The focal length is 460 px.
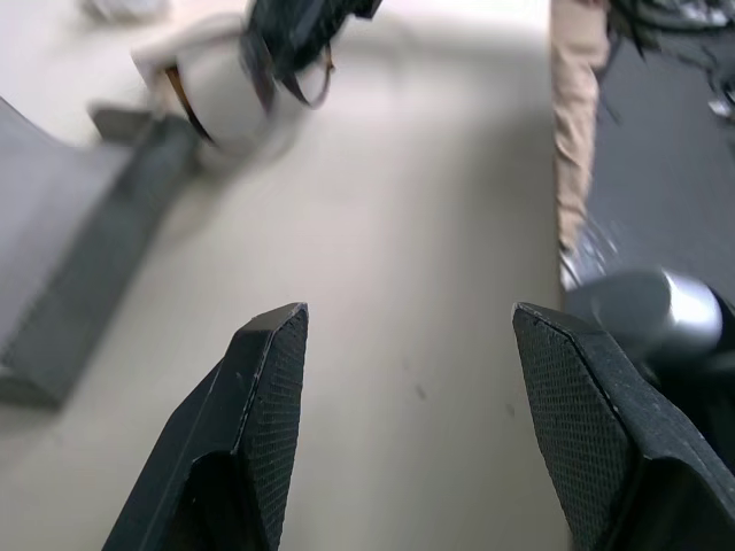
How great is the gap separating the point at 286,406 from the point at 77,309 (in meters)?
0.131

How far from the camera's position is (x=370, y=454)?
0.162 metres

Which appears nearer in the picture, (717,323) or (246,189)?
(246,189)

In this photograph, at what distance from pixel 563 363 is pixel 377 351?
11.7cm

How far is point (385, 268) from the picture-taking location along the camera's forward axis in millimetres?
216

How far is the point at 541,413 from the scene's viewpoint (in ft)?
0.293

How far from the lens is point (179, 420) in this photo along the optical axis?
65 millimetres

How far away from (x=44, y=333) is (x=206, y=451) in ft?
0.435

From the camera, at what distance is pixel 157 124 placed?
0.730 ft

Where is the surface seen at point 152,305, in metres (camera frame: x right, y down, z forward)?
(-0.095, 0.011, 0.199)

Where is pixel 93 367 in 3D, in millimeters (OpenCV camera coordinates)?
(-110, 35, 180)

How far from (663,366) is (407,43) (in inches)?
12.45

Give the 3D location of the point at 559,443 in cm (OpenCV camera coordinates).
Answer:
(3.4, 2.9, 7.8)

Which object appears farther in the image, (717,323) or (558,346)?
(717,323)

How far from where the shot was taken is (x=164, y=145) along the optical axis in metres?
0.220

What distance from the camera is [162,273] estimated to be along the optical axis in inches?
8.25

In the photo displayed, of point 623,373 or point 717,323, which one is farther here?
point 717,323

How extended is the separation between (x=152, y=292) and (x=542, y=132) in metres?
0.247

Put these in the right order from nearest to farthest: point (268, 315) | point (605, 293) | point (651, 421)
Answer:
point (651, 421), point (268, 315), point (605, 293)

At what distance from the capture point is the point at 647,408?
0.207 ft

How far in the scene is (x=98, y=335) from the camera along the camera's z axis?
18.3 cm

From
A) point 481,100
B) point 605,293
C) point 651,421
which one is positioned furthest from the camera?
point 605,293

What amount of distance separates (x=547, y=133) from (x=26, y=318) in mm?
288
